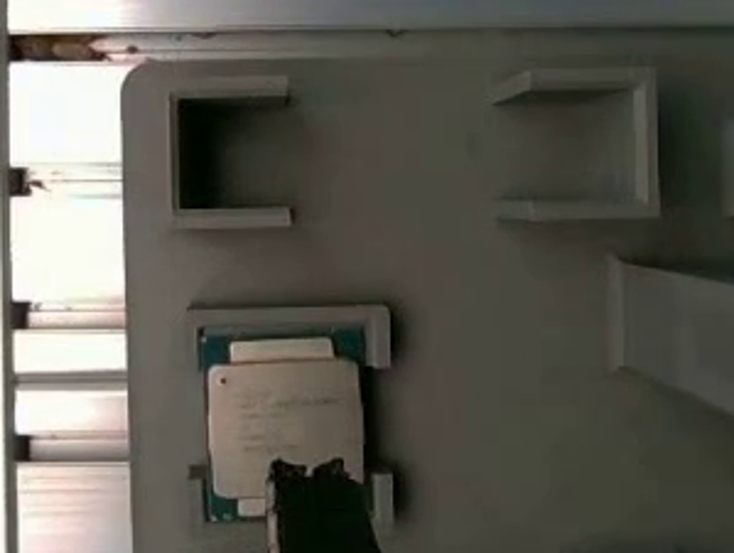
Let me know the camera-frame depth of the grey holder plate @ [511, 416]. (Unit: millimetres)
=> Somewhere near 296 mm.
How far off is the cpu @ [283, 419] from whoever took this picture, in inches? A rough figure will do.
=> Approximately 11 in.
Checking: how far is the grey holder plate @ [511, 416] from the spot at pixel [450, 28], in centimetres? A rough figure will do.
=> Somewhere around 12 cm.
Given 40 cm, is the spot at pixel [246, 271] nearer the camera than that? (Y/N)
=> Y.
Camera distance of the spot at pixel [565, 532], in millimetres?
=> Approximately 301 mm.
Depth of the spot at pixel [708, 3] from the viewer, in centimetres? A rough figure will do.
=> I'd say 30 cm.
